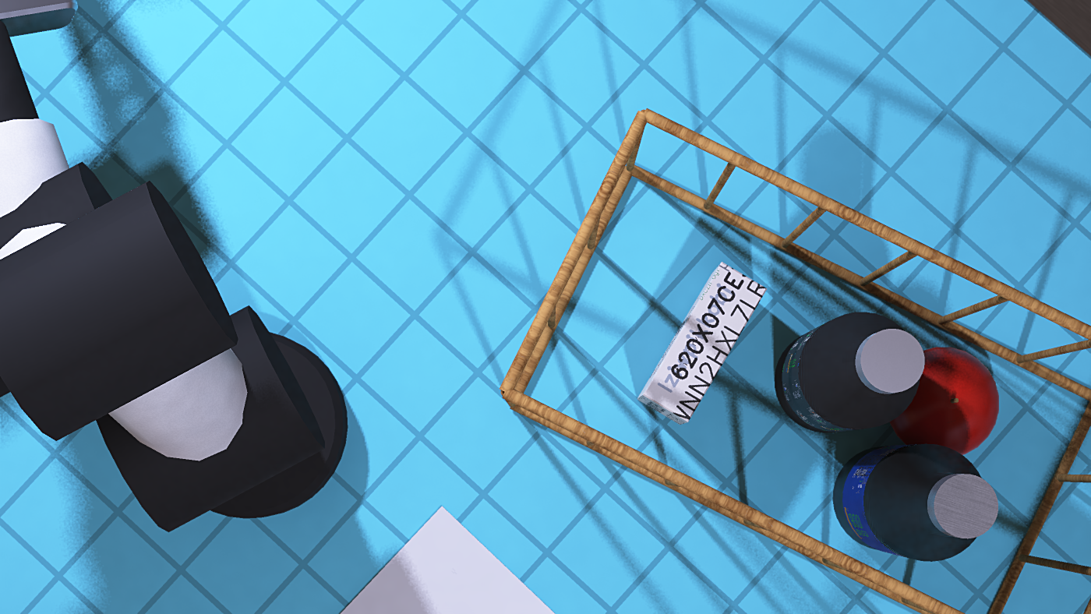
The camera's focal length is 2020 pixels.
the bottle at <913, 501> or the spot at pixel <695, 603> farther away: The spot at pixel <695, 603>.
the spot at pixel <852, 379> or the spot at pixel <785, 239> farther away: The spot at pixel <785, 239>.
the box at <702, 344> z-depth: 110.7cm.
